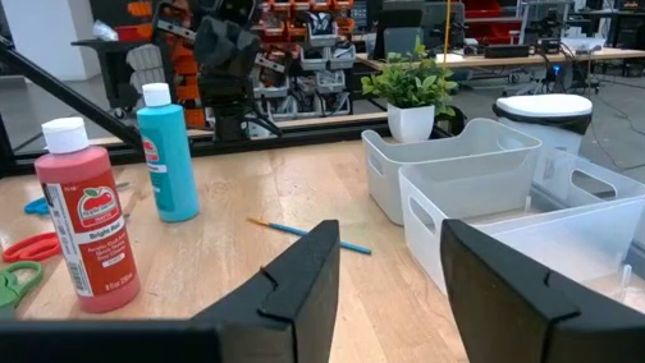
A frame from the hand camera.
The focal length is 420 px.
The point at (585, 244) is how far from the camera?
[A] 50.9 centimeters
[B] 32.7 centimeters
[B]

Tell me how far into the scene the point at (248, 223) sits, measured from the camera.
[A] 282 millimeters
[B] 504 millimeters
[B]

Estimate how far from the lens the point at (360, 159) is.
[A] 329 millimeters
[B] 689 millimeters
[B]

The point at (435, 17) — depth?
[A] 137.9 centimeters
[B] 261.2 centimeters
[B]

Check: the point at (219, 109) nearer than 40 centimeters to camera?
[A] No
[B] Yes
[A]

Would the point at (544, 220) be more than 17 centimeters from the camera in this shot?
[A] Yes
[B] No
[A]

